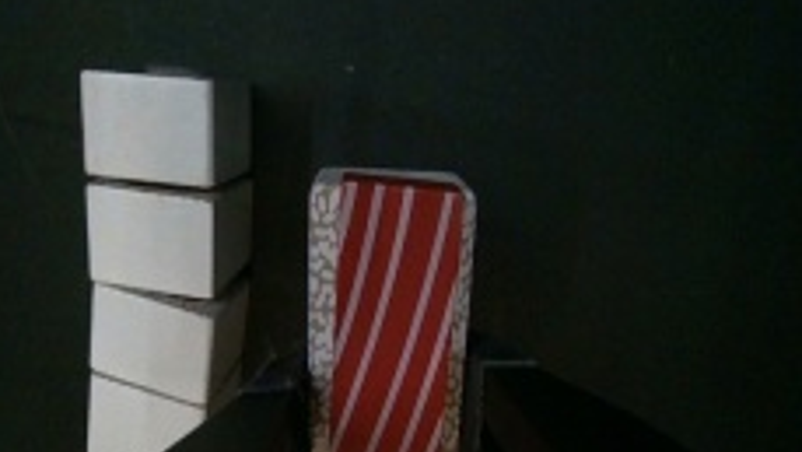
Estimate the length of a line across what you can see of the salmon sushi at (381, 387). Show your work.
True span ≈ 3.2 cm
Edge pixels: (313, 387), (460, 387)
Span in pixels = 460 − 313 = 147 px
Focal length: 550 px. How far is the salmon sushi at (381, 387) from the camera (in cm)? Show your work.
Depth = focal length × true span / span in pixels = 550 × 3.2 / 147 = 12.0 cm
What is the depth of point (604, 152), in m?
0.152
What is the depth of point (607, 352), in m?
0.162
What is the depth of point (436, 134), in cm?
15.9
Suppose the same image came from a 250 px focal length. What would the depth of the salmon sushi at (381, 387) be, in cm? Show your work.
Depth = focal length × true span / span in pixels = 250 × 3.2 / 147 = 5.4 cm
